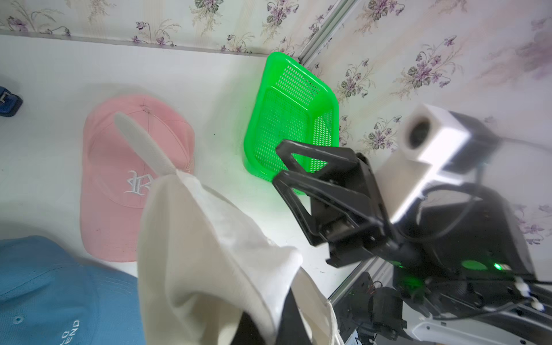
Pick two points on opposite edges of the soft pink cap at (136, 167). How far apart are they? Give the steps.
Real span ≈ 25.1 cm
Endpoints: (133, 260), (140, 95)
Span in pixels = √((140 - 133)² + (260 - 95)²) = 165 px
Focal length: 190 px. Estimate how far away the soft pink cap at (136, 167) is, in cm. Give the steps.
Distance = focal length · real span / span in pixels = 190 · 25.1 / 165 = 28.9 cm
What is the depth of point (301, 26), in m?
0.677
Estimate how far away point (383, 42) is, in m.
0.611
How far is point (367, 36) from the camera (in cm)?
63.8
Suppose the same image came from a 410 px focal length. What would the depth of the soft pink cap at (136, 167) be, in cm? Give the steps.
Distance = focal length · real span / span in pixels = 410 · 25.1 / 165 = 62.4 cm
